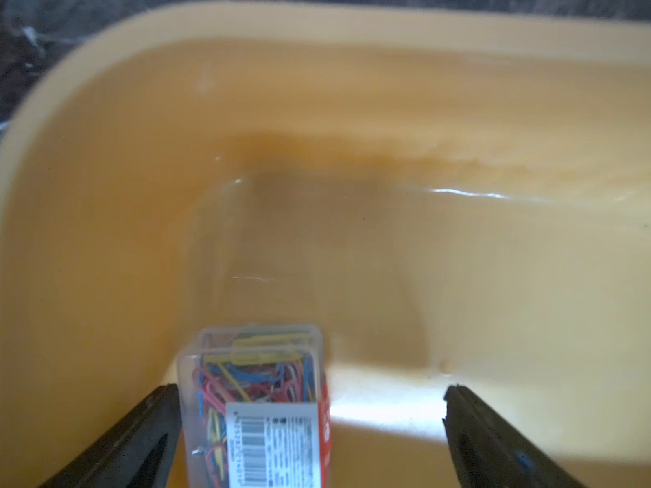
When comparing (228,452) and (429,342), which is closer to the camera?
(228,452)

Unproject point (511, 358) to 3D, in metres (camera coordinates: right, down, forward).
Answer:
(0.073, 0.042, 0.112)

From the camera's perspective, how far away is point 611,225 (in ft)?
0.349

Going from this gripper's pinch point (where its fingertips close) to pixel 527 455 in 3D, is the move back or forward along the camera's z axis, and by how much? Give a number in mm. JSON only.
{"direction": "back", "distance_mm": 28}

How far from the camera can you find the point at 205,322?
11.1 centimetres

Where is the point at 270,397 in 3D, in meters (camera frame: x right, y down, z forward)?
(-0.018, 0.046, 0.088)

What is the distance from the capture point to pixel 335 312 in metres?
0.112

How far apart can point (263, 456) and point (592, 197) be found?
142mm

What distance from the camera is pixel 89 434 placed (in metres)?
0.073

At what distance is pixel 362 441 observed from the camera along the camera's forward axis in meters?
0.116

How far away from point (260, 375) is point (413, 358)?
62 mm

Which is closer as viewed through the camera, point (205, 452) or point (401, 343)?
point (205, 452)

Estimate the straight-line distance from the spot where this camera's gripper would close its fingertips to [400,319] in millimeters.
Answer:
44

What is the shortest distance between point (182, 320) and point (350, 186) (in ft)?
0.276

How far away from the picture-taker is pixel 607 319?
11.0cm

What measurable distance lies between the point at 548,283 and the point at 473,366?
4.1cm

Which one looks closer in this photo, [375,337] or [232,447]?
[232,447]

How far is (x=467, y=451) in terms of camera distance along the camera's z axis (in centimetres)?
8.5

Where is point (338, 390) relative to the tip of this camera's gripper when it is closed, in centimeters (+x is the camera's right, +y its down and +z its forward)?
(1.0, 0.7, 1.9)

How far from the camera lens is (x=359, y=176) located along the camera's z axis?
10.6cm

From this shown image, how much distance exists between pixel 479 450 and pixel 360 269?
0.203 ft

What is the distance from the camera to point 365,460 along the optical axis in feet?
0.382

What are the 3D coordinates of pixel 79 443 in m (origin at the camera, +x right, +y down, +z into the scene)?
(-0.067, 0.051, 0.070)

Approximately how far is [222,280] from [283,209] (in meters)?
0.037

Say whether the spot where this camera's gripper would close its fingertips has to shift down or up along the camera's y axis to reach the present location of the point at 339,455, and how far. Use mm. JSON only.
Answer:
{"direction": "down", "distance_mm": 33}
